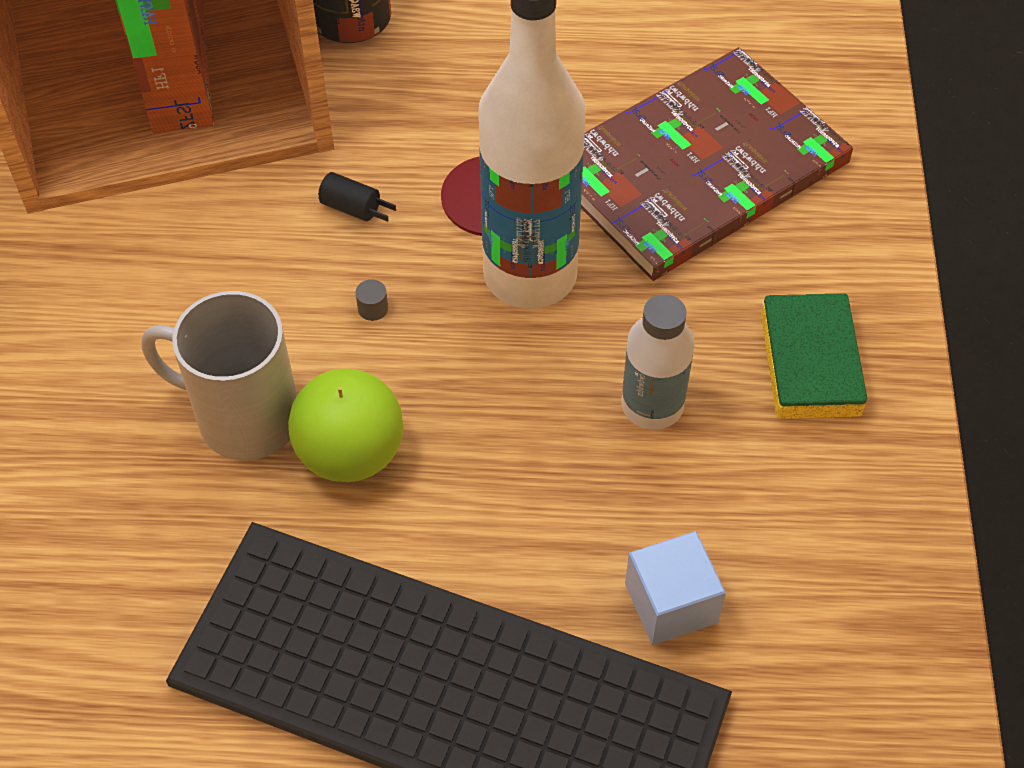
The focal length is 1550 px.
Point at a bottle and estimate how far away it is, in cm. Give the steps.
Position in the image: (658, 364)
Endpoints: (626, 357), (690, 366)
Apparent size = √((690 − 626)² + (366 − 357)²) = 65 px
Actual size ≈ 4.6 cm
Depth = focal length × actual size ÷ apparent size = 1550 × 4.6 ÷ 65 = 109.7 cm
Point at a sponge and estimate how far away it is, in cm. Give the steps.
Position in the image: (813, 356)
Endpoints: (768, 362), (857, 349)
Apparent size = √((857 − 768)² + (362 − 349)²) = 90 px
Actual size ≈ 6.9 cm
Depth = focal length × actual size ÷ apparent size = 1550 × 6.9 ÷ 90 = 118.8 cm
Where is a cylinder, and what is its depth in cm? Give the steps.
Position in the image: (371, 300)
Endpoints: (369, 280), (374, 320)
Apparent size = √((374 − 369)² + (320 − 280)²) = 40 px
Actual size ≈ 3.1 cm
Depth = focal length × actual size ÷ apparent size = 1550 × 3.1 ÷ 40 = 120.1 cm
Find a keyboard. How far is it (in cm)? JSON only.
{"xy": [429, 672], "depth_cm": 104.3}
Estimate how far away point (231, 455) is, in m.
1.150
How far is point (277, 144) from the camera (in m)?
1.310
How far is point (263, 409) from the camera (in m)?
1.108
